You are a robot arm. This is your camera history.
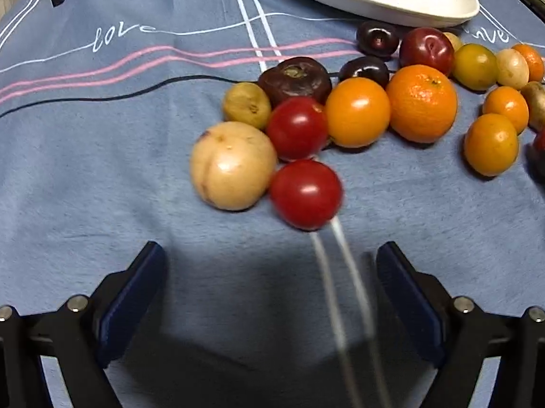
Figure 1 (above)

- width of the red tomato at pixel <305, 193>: 3.1 centimetres.
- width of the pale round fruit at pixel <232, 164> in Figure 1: 3.8 centimetres.
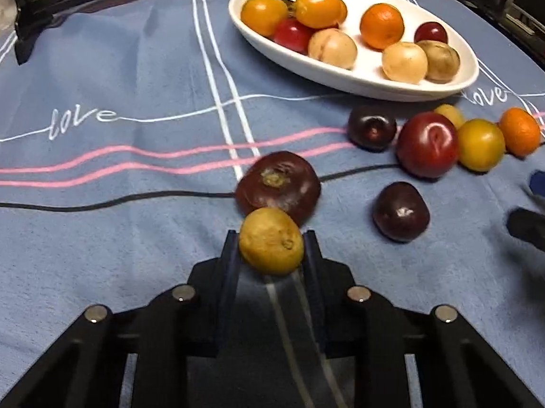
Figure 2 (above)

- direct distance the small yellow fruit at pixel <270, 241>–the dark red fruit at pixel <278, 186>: 3.8 centimetres.
